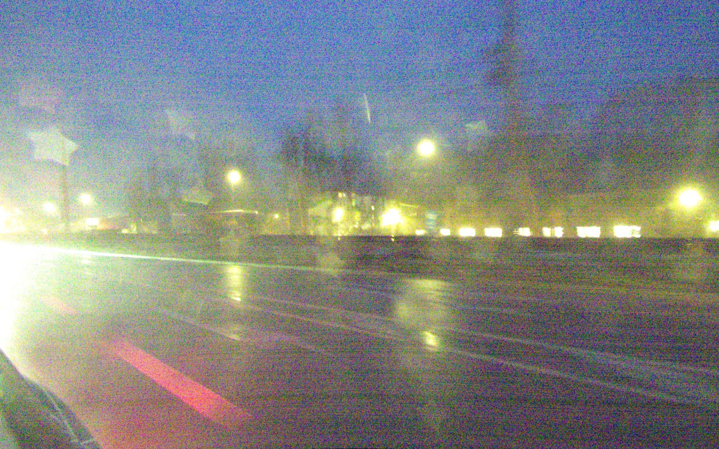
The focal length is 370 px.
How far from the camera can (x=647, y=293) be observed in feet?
26.8

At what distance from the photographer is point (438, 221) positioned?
34325 mm

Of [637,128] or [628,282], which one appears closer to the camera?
[628,282]

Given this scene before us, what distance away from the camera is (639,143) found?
35.8 metres

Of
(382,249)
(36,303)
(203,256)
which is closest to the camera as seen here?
(36,303)

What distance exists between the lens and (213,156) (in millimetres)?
77357

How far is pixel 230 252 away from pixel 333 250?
6350 mm

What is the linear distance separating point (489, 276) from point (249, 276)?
7651 mm

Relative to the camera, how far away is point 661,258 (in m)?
10.7

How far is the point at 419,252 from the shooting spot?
14901 mm

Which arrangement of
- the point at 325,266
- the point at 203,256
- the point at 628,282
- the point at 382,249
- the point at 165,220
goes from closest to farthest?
the point at 628,282
the point at 325,266
the point at 382,249
the point at 203,256
the point at 165,220

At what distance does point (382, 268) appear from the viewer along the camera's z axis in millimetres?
12597

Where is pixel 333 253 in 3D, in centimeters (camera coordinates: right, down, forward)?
(-87, 126, 1614)

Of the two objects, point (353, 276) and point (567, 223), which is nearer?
point (353, 276)

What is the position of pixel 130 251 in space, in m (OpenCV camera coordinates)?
(-15.13, 1.87, 25.24)

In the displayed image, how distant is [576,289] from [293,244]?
50.8ft

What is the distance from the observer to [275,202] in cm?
7961

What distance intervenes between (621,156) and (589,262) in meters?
35.0

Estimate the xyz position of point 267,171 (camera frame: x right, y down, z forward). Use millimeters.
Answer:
(-14661, -8659, 63797)

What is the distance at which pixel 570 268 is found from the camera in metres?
10.2

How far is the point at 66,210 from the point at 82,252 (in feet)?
69.5

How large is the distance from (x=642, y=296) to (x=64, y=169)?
54.5 m

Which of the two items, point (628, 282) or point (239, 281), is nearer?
point (628, 282)
